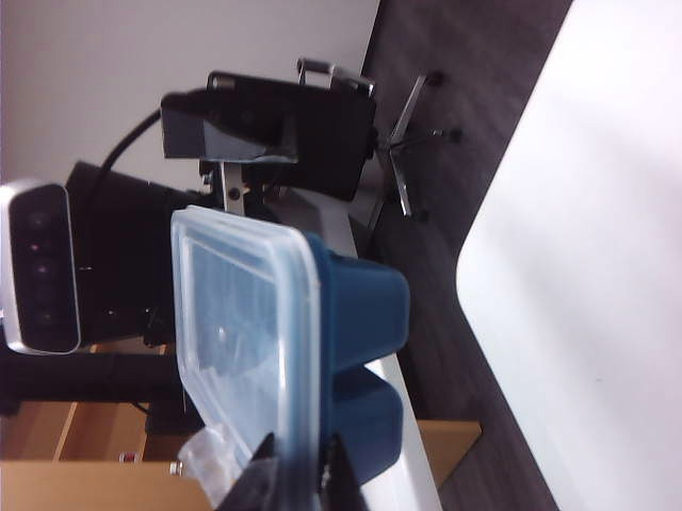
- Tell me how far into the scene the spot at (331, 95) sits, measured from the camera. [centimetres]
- It's roughly 192.9 centimetres from the lens.
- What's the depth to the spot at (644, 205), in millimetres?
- Depth: 294 millimetres.
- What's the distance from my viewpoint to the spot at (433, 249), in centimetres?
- 209.8 centimetres or so.
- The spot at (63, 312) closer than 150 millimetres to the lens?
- No.
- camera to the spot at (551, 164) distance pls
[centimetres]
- Roughly 38.2 centimetres.
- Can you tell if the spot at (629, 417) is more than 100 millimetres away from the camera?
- Yes.
